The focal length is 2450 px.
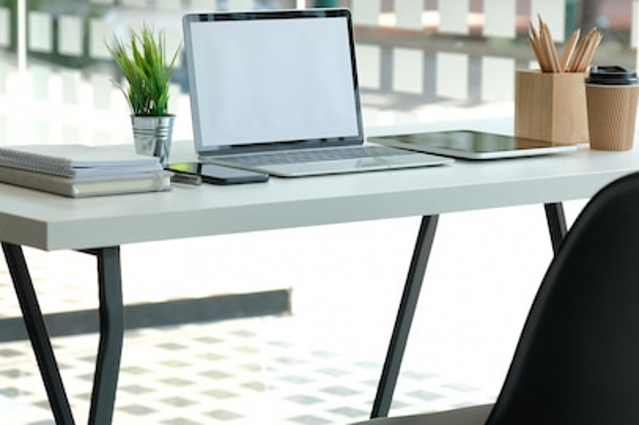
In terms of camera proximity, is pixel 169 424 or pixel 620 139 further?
pixel 169 424

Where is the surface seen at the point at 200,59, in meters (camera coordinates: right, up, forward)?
(-0.18, 0.24, 3.75)

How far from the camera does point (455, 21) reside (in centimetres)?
812

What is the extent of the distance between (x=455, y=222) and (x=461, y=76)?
2.21 feet

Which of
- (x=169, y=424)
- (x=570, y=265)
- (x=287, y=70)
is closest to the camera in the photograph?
(x=570, y=265)

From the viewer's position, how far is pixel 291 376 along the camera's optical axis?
21.1ft

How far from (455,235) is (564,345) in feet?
19.2

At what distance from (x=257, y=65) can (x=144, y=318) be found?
348 cm

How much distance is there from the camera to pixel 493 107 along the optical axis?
26.6ft

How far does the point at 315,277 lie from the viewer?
26.7ft

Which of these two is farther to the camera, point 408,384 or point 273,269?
point 273,269

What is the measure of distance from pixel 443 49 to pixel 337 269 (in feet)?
2.71

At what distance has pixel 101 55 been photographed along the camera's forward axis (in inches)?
316

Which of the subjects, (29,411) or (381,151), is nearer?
(381,151)

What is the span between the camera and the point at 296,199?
10.6 ft

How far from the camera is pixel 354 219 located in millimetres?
3309

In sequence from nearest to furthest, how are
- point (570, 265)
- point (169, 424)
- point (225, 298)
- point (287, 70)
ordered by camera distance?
point (570, 265) → point (287, 70) → point (169, 424) → point (225, 298)

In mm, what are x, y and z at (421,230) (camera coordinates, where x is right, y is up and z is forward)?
(187, -33, 4523)

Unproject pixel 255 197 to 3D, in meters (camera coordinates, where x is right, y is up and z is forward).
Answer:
(-0.08, 0.02, 3.25)

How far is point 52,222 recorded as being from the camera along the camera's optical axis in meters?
2.89

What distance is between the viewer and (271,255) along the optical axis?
8147 millimetres

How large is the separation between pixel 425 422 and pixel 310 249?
5185mm

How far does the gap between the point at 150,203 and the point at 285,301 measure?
450cm
